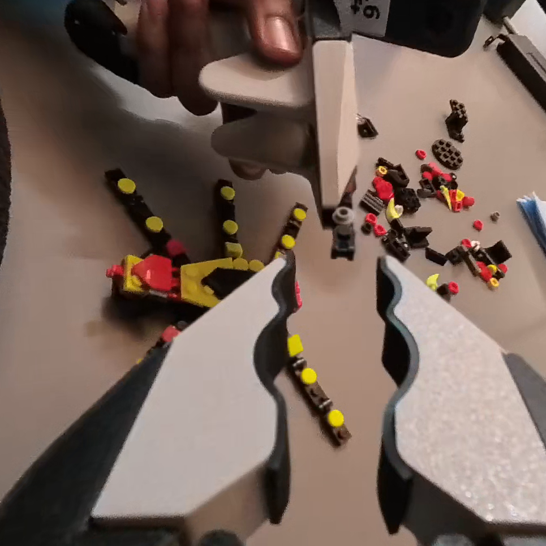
I want the one farther from the camera, point (533,274) or point (345,491). Tell me briefly. Farther: point (533,274)
I want the one farther from the camera, point (276,455) or point (388,159). Tell me briefly. Farther: point (388,159)
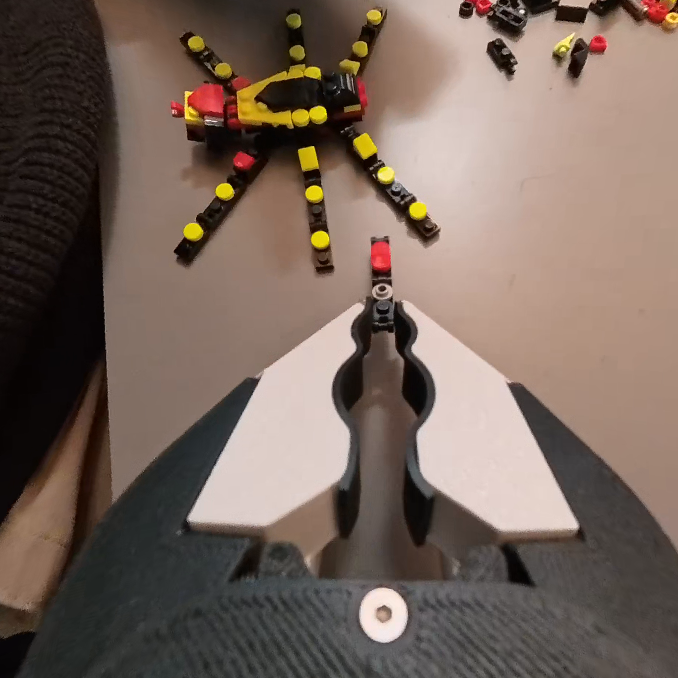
I want the one farther from the camera, point (296,490) or point (23,144). Tell me briefly. Farther: point (23,144)
